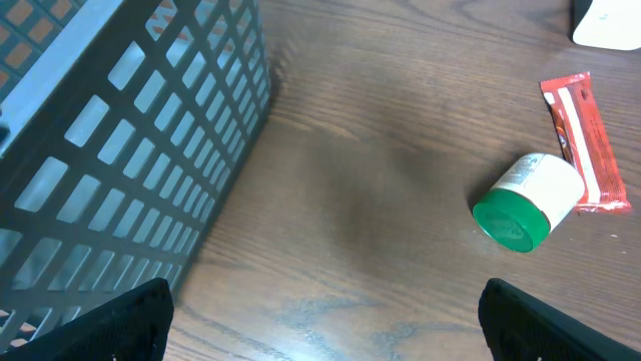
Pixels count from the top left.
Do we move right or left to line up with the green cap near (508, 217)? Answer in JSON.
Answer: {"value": "right"}
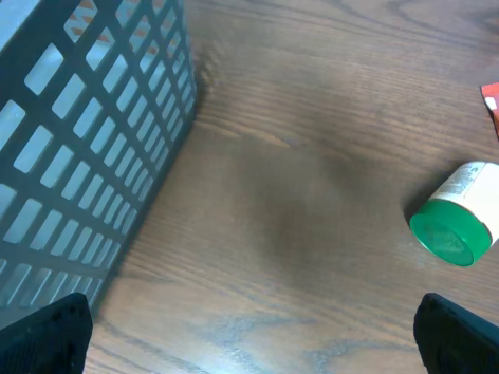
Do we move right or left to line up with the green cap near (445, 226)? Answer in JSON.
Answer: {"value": "right"}
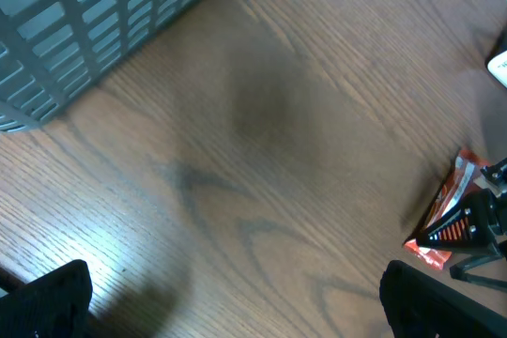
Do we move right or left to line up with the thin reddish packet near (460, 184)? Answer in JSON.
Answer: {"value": "right"}
